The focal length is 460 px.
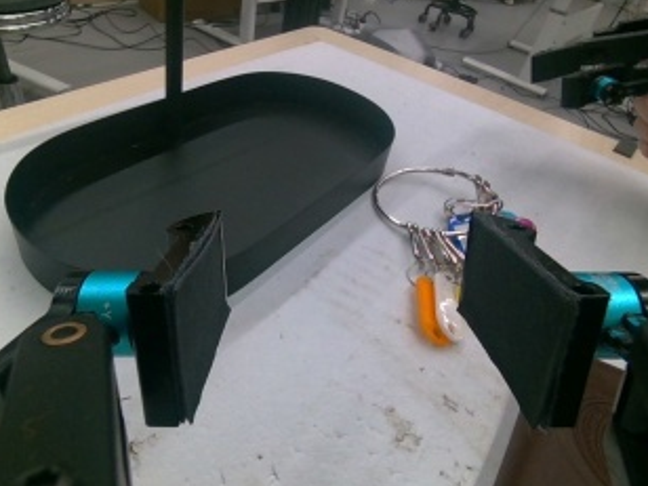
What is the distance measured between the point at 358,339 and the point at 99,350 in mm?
191

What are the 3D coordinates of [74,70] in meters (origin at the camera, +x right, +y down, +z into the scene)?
(-0.996, -0.689, 1.771)

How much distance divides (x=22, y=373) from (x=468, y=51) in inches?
122.79

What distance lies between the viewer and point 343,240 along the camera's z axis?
30.2 centimetres

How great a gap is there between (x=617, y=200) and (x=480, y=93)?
0.216 meters

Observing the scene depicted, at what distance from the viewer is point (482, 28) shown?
128.36 inches

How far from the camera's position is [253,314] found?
9.56 inches

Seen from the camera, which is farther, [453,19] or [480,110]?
[453,19]

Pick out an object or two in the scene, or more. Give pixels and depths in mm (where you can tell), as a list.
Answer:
- brown pouch (554, 457)
- keys (436, 266): 299 mm
- tray (228, 169): 337 mm

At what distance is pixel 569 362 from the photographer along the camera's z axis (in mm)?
76

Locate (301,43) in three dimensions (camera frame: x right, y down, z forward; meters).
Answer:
(-0.030, -0.263, 0.598)

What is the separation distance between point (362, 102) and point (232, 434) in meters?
0.304

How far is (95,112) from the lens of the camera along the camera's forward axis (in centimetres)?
38.6

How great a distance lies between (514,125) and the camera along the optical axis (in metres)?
0.500

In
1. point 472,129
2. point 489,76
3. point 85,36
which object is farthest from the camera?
point 489,76

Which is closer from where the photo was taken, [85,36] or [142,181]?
[142,181]

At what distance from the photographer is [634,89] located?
1.087ft

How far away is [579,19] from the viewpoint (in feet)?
8.167
